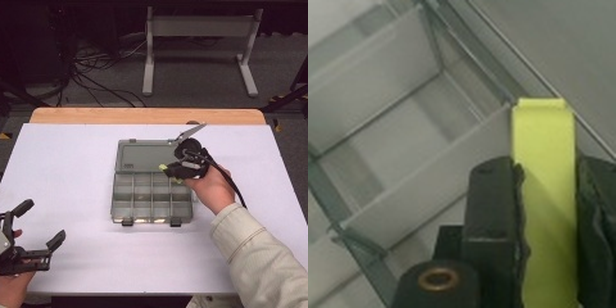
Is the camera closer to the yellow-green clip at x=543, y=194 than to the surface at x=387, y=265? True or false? true
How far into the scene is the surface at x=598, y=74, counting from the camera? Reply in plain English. In this image, the depth of the surface at x=598, y=74 is roughly 192 millimetres.
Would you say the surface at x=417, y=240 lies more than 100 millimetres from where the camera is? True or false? true
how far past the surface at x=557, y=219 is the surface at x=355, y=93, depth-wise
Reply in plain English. Behind the surface at x=557, y=219, at a greater camera distance, sits the surface at x=355, y=93, by 95 millimetres.
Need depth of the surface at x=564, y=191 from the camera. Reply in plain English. The surface at x=564, y=191 sits 88 millimetres from the camera.
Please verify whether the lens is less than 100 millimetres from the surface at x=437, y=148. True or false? false
